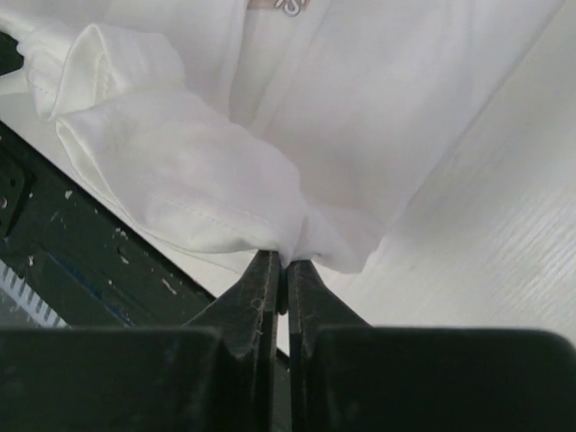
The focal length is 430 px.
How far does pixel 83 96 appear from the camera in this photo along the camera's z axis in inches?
6.84

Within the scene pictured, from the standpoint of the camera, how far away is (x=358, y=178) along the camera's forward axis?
248 millimetres

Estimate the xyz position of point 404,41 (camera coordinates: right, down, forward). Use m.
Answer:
(0.061, -0.091, 0.222)

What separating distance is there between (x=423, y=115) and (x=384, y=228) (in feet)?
0.218

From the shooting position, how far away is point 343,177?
0.251 m

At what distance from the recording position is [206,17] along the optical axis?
0.862 ft

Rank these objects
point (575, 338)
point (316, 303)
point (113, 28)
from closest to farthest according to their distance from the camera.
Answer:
point (316, 303) → point (113, 28) → point (575, 338)

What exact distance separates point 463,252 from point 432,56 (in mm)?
106

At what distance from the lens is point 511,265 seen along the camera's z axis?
22.8 cm

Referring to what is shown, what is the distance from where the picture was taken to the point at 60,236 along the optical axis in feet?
1.124

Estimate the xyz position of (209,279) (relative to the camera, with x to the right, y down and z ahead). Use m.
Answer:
(-0.054, 0.044, 0.300)

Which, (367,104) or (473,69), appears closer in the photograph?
(473,69)

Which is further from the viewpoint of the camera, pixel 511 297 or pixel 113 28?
pixel 511 297

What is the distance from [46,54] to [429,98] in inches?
7.24

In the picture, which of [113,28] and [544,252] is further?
[544,252]

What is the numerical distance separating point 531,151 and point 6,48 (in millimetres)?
254

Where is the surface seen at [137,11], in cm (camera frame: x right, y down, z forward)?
(-9.8, -13.4, 27.9)

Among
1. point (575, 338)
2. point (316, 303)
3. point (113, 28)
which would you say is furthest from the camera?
point (575, 338)

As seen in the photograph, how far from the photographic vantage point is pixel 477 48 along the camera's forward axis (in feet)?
0.691

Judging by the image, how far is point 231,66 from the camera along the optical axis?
0.263 meters

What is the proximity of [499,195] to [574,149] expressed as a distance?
4.0 cm

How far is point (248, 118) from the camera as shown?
26.5 cm
